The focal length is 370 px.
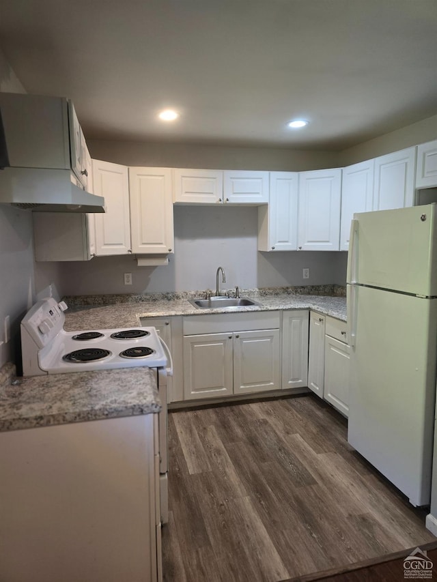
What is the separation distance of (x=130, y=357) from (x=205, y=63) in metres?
1.53

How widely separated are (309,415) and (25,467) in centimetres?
243

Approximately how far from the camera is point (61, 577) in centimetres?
130

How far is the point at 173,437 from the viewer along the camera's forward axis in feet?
9.15

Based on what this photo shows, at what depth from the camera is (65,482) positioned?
128 cm

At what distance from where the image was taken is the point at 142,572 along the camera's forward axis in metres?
1.37

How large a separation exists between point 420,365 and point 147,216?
7.71ft

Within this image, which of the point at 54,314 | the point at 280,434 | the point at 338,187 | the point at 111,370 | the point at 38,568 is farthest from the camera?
the point at 338,187

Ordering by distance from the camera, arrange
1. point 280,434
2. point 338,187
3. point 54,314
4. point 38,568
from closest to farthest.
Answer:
point 38,568 < point 54,314 < point 280,434 < point 338,187

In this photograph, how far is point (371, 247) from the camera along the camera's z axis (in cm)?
227

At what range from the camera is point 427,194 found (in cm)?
258

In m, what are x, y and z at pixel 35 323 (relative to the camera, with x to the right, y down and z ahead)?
(-0.87, 0.16, 1.74)

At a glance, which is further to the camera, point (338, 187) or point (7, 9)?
point (338, 187)

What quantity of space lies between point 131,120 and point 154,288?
1513 mm

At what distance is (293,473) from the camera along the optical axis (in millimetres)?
2352

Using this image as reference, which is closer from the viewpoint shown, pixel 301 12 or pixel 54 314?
pixel 301 12

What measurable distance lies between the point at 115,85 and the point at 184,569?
2536 millimetres

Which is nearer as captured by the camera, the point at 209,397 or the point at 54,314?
the point at 54,314

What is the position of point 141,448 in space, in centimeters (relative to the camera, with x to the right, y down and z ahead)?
(-28, 58, 135)

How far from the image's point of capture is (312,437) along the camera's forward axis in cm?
278

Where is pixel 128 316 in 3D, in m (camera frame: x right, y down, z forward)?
(-0.71, 0.20, 2.85)

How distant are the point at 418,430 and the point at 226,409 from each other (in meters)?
1.70

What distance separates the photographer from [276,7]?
1.41m
